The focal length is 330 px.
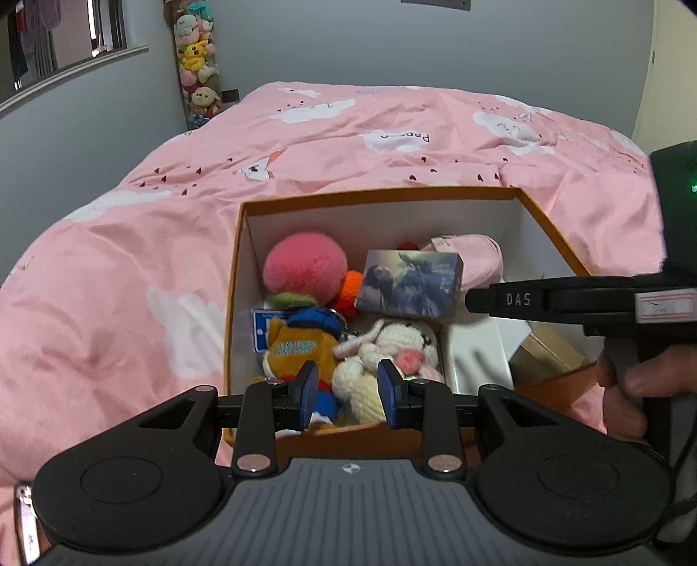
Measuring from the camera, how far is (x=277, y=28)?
1483 mm

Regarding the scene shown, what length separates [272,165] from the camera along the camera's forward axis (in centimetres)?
54.2

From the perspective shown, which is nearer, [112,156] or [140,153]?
[112,156]

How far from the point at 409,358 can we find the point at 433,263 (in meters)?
0.089

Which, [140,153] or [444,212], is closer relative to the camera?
[444,212]

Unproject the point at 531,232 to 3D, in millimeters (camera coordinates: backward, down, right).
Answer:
(-306, -63, 194)

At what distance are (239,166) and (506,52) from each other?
1960 millimetres

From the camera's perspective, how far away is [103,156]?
113.8cm

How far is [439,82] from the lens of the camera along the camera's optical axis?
1.684 metres

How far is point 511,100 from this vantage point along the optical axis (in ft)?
3.354

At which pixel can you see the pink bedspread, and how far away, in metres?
(131,270), 0.291 metres

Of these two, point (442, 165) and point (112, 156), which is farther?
point (112, 156)

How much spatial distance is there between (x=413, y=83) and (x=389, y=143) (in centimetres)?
151.7

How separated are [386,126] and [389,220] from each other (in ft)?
1.522

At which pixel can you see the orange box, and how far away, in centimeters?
[375, 194], 29.5 centimeters

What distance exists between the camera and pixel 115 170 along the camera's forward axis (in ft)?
4.108

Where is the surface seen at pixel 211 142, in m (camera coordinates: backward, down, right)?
(-0.640, -0.340, -0.316)

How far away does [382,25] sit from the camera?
1.455 metres

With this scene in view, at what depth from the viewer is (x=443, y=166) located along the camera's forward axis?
46.8 cm
